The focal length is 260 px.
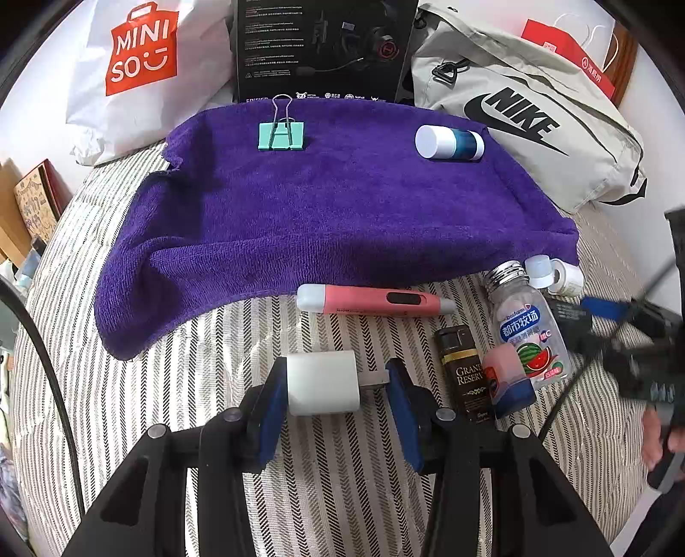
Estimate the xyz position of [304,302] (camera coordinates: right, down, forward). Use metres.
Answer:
(-0.017, 0.002, 0.131)

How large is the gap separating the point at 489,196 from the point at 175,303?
0.28 m

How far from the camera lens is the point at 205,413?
0.360 ft

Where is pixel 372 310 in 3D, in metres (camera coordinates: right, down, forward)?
(0.017, 0.007, 0.136)

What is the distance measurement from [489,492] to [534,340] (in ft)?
0.29

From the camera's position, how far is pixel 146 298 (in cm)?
10.5

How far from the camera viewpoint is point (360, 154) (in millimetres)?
221

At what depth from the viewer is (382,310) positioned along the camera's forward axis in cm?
13.6

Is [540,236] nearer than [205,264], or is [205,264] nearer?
[205,264]

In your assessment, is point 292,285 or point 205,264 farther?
point 292,285

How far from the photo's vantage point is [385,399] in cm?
12.3

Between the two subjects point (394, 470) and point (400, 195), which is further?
point (400, 195)

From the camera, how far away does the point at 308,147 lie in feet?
0.71

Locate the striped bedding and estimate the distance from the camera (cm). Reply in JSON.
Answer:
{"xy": [171, 385], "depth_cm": 11.3}

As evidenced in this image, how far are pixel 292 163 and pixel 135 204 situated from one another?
132mm

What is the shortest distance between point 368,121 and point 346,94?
8.4cm

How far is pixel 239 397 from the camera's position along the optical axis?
11.6cm

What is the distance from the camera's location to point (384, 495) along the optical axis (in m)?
0.10

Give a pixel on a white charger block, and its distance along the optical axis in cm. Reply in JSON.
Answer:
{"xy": [321, 382], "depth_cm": 9.9}
